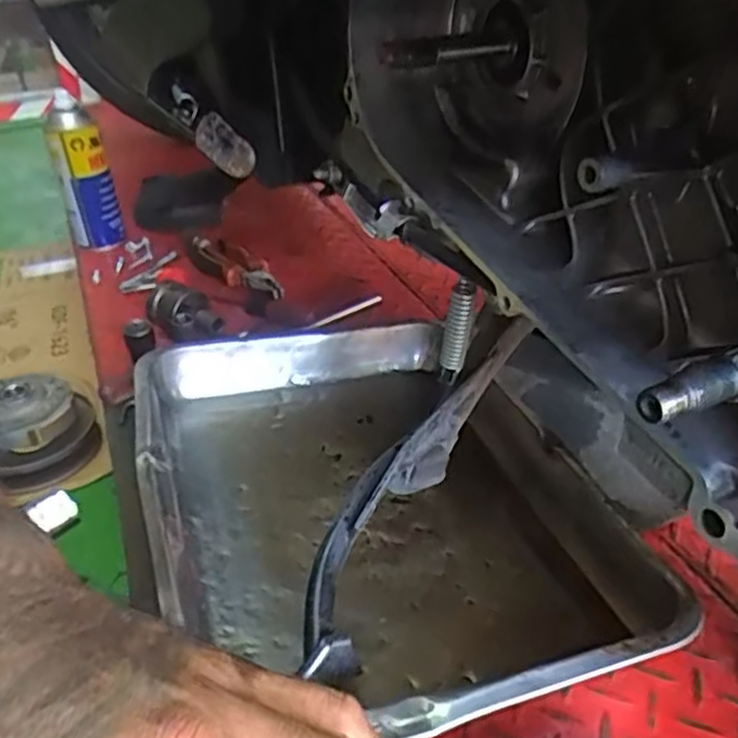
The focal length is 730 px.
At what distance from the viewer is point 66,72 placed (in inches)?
74.47

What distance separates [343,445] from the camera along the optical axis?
0.60m

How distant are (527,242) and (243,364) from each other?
1.106 feet

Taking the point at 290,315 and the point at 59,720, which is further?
the point at 290,315

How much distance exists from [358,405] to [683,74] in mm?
405

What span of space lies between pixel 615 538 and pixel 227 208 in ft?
2.54

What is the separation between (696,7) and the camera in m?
0.25

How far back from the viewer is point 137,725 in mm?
170

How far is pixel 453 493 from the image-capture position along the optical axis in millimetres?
559

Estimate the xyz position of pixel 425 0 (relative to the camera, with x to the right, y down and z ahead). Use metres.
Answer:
(0.037, -0.236, 0.466)

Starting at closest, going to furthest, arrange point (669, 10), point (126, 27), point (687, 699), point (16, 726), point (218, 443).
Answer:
point (16, 726), point (669, 10), point (687, 699), point (218, 443), point (126, 27)

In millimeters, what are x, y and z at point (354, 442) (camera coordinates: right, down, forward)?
(-12, 61, 601)

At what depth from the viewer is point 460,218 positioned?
406 mm

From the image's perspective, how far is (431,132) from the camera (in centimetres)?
46.5

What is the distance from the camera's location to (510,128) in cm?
43.4

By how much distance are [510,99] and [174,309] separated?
1.436ft

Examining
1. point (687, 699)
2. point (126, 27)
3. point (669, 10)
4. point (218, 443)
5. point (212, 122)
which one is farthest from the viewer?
point (126, 27)

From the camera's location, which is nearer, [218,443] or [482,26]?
[482,26]

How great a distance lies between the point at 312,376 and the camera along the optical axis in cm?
67.4

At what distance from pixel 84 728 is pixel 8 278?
4.089 ft

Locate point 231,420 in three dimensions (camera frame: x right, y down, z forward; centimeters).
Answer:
(-11.6, 4.4, 61.6)

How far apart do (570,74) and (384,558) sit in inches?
12.63

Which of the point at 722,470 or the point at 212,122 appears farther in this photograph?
the point at 212,122
